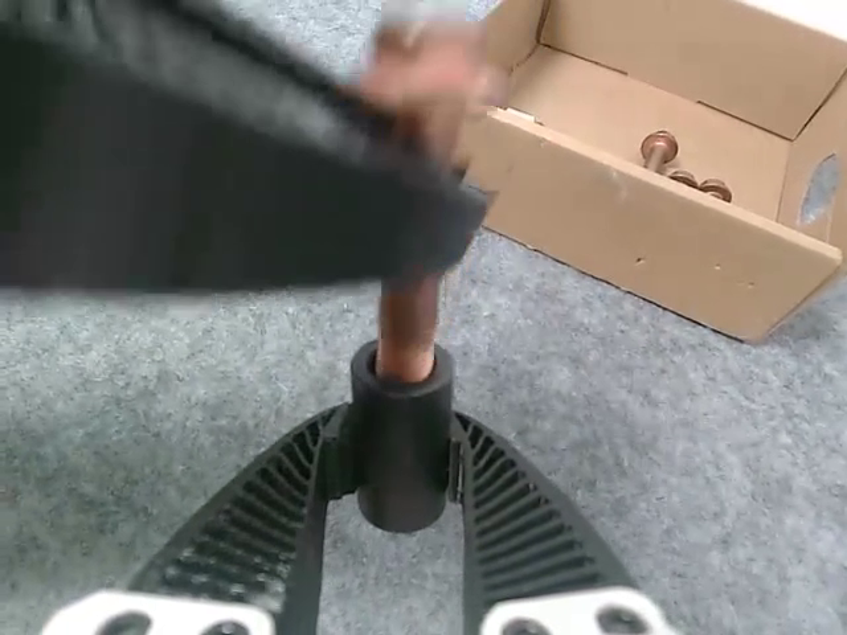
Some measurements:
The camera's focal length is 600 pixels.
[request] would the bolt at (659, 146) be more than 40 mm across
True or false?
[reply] false
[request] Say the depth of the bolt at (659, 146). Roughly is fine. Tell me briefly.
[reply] 350 mm from the camera.
